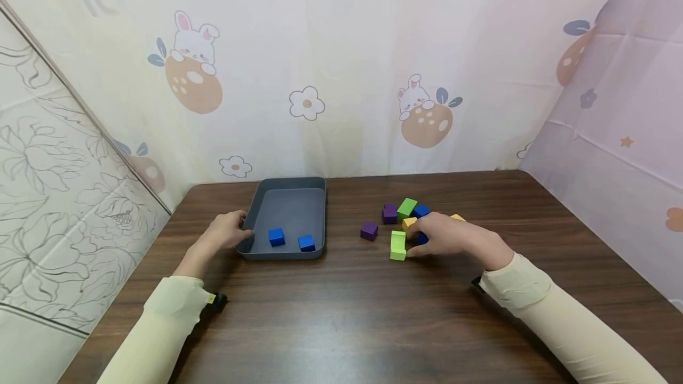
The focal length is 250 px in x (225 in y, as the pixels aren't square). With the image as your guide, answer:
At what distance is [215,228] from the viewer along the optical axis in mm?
471

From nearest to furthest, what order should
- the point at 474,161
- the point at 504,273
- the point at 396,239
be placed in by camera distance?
the point at 504,273 < the point at 396,239 < the point at 474,161

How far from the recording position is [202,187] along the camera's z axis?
0.74 meters

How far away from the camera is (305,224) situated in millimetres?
608

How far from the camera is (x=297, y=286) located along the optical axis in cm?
47.8

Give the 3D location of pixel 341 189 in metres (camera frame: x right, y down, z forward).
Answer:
(0.026, -0.011, 0.704)

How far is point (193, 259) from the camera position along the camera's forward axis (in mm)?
422

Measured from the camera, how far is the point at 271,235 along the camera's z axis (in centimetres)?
54.3

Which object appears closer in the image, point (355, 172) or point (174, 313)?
point (174, 313)

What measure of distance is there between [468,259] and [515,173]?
39.3cm

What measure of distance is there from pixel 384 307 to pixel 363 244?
0.15m

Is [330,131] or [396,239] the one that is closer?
[396,239]

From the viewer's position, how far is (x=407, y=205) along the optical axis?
598 mm

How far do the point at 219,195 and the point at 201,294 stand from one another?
0.38 metres

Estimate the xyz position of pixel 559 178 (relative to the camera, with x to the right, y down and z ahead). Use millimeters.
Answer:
(563, -38, 618)

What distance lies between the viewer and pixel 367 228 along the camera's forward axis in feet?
1.80

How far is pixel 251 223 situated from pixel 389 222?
1.106ft

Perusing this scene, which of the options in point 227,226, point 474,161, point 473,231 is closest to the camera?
point 473,231

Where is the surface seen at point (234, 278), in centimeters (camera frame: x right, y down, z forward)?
(-19.7, 19.0, 49.9)

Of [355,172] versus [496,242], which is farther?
[355,172]

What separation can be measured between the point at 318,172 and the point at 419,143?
11.55 inches

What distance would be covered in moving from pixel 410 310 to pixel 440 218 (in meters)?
0.19

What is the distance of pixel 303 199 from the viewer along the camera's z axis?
681mm
